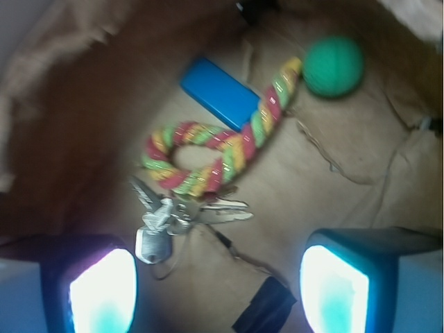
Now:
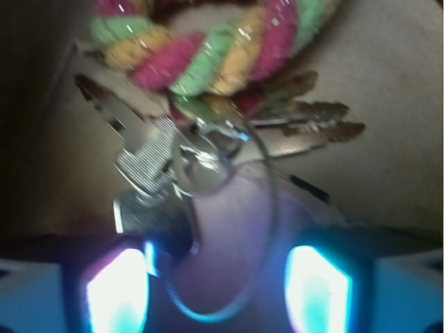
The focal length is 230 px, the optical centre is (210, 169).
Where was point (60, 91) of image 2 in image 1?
[118, 172]
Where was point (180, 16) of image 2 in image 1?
[181, 147]
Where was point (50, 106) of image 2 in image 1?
[112, 178]
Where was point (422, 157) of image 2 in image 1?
[279, 232]
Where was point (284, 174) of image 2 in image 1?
[215, 230]
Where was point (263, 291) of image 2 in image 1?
[198, 280]
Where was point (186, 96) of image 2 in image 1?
[178, 193]
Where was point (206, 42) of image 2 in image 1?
[186, 178]
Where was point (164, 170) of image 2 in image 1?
[163, 222]
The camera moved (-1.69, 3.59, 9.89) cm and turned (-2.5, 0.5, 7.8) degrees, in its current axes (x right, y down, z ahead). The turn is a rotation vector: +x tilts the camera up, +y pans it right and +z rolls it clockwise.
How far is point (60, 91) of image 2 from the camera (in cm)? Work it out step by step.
In image 1: (118, 172)
Lens distortion: too large to triangulate
Depth ≈ 8.8 cm
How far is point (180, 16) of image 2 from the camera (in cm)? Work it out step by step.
In image 1: (181, 147)
Lens distortion: too large to triangulate
Depth ≈ 8.5 cm
